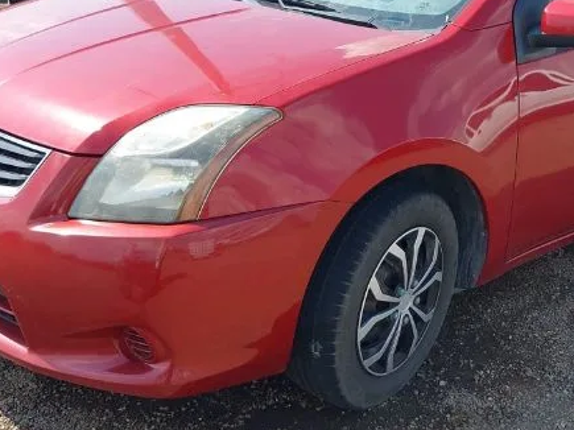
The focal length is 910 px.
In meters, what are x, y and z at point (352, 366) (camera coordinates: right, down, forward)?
(0.19, 0.44, 2.68)

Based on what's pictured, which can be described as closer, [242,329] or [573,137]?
[242,329]

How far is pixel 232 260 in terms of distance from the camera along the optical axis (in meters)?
2.34

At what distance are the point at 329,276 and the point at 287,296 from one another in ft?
0.49

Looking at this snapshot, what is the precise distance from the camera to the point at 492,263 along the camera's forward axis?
3146 millimetres

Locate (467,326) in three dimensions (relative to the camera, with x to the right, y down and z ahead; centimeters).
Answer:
(68, 42, 341)

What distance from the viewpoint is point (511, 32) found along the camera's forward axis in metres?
2.94

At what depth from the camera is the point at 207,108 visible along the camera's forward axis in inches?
95.1

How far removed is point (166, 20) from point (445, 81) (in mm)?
954

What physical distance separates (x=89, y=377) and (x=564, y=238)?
1.88 m

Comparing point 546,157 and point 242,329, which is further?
point 546,157

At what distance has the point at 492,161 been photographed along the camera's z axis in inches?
115

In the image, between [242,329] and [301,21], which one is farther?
[301,21]

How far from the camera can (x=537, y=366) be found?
10.4ft

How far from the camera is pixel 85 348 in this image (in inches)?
96.6

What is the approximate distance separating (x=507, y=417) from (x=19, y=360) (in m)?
1.47

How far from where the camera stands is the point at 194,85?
8.27 feet

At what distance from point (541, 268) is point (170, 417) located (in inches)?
73.7

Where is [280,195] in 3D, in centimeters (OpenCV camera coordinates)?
(-2, -5, 238)

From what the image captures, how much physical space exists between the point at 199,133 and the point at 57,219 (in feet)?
1.35

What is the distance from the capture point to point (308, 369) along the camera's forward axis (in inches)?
104
